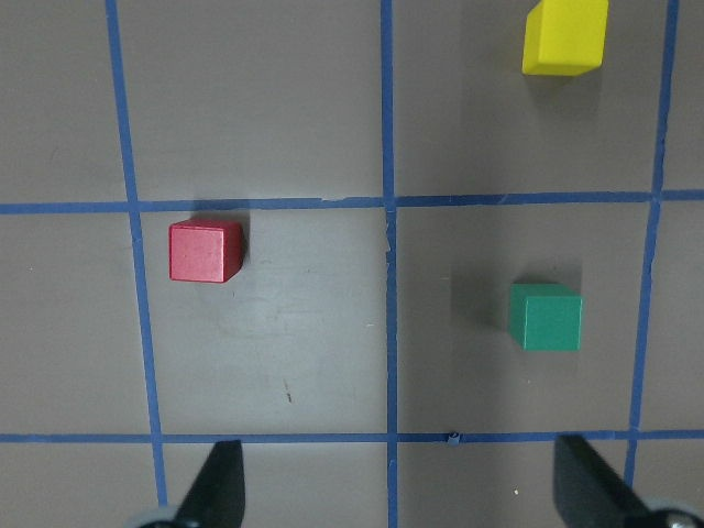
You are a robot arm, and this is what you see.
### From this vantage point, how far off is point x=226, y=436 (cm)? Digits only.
52.3

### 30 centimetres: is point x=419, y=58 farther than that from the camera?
Yes

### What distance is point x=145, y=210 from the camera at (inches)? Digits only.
18.9

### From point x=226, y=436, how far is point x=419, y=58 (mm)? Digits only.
410

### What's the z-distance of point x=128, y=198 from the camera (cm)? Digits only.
47.7

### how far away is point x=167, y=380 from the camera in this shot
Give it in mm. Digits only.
512

